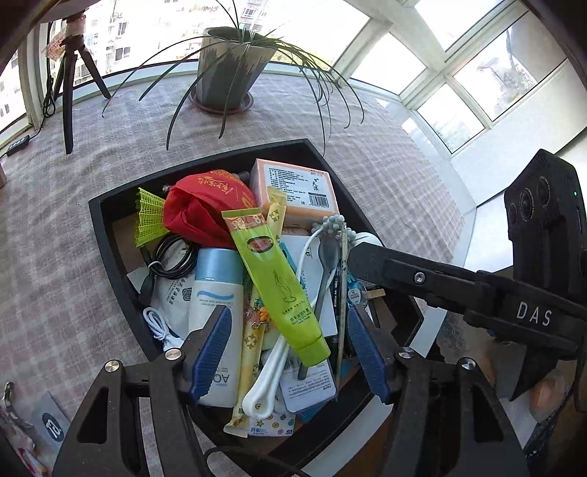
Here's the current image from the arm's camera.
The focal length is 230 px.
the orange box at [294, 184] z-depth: 278 mm
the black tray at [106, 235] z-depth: 161 mm
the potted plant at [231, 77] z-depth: 277 mm
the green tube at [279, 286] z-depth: 191 mm
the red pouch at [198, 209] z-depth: 173 mm
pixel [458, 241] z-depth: 596 mm
